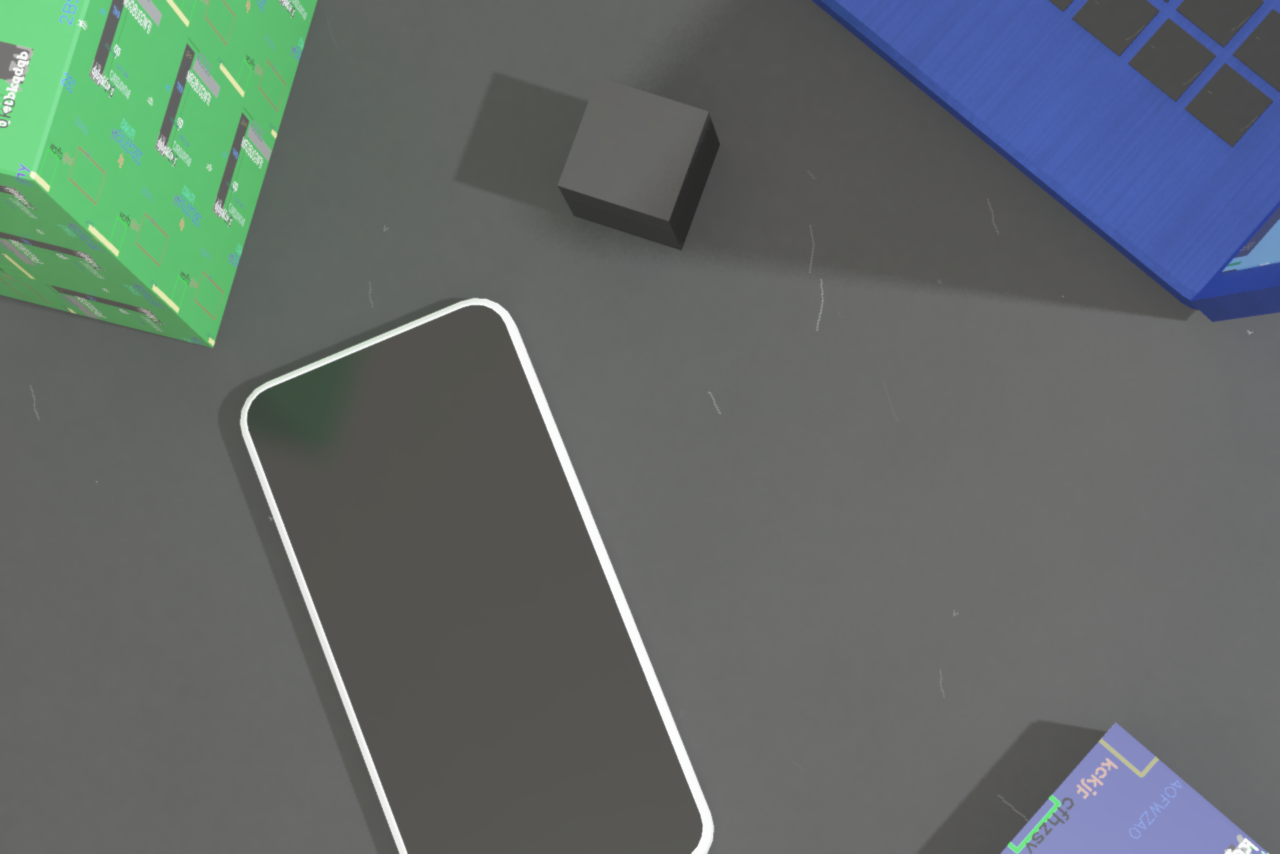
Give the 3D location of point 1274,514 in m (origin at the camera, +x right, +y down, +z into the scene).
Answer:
(0.162, 0.022, 0.904)

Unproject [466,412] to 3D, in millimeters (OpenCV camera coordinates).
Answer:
(-45, -4, 926)

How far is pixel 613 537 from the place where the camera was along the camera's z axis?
0.924m

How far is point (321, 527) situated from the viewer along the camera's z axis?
3.034 feet

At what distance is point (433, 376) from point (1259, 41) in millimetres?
231

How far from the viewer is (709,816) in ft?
2.951

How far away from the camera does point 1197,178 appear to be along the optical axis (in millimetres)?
912

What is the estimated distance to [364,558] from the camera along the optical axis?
0.922m

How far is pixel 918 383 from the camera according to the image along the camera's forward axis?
922 mm

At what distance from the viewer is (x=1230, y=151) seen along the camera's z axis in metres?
0.912

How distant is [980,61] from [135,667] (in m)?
0.273

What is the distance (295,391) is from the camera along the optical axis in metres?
0.933

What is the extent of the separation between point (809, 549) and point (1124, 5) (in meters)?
0.164

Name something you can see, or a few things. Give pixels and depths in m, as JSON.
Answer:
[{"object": "cube", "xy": [639, 163], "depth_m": 0.911}]

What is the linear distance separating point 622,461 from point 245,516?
101 millimetres
